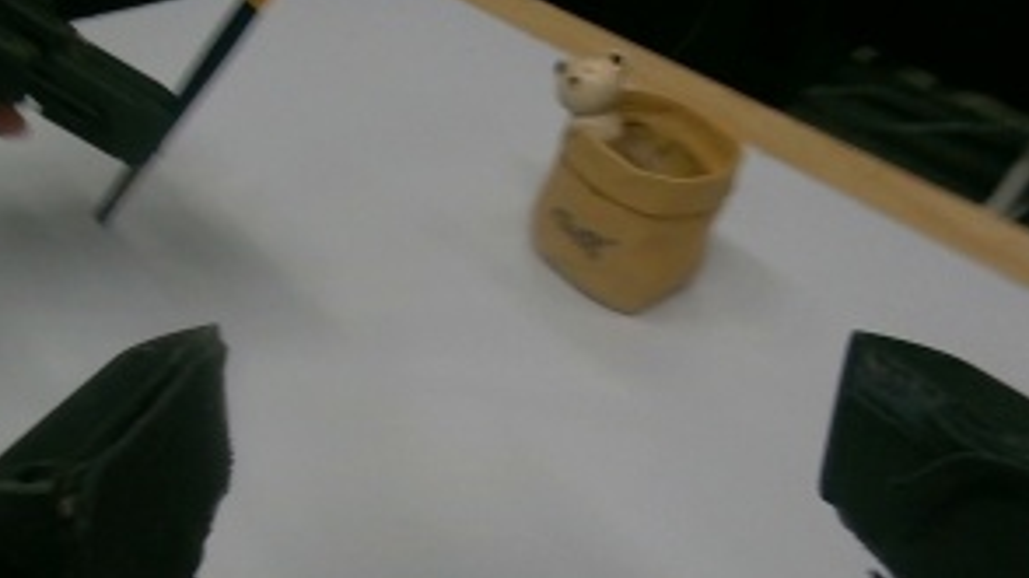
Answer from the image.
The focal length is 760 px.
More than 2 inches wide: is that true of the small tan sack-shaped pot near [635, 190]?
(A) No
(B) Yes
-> (B)
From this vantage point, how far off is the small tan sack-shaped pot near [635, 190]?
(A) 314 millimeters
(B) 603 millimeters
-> (A)
